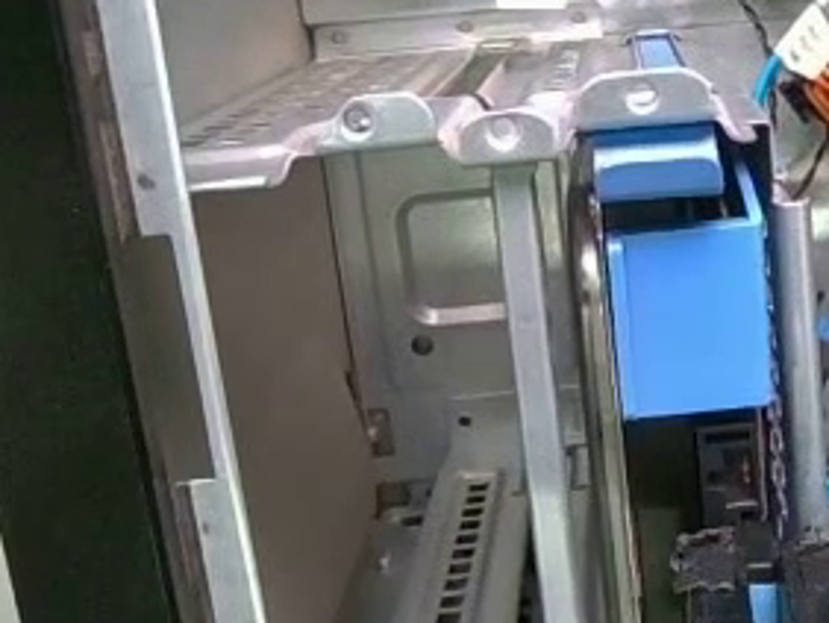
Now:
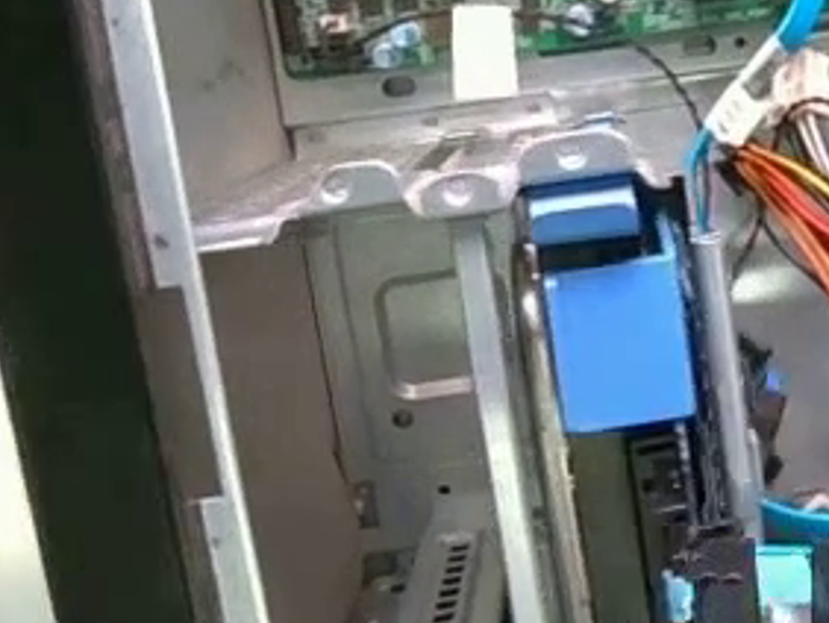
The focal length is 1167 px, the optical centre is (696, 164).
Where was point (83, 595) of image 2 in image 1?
[51, 585]
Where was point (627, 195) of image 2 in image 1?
[708, 148]
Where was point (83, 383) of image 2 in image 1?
[51, 345]
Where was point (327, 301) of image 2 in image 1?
[346, 215]
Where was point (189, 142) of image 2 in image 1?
[193, 45]
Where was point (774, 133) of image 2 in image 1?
out of view
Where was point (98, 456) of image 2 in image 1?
[68, 431]
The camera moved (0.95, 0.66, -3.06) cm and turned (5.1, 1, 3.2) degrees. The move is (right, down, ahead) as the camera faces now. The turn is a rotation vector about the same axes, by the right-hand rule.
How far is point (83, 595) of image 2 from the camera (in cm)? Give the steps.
Same point in image 1: (51, 585)
Lens distortion: too large to triangulate
Depth by eye ≈ 16.6 cm
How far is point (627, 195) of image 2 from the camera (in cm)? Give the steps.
Same point in image 1: (708, 148)
Lens distortion: small
Corrected for the turn = (708, 148) rotated by (-5.1, -1, -3.2) degrees = (690, 252)
Shift in x = 690 − 627 = 63 px
Pixels from centre = 690 − 696 = -6 px
Depth = (focal length × move right − pixels from centre × move ahead) / shift = (1167 × 0.95 − (-6) × (-3.06)) / 63 = (1108.65 − 18.36) / 63 = 1090.29 / 63 = 17.3 cm
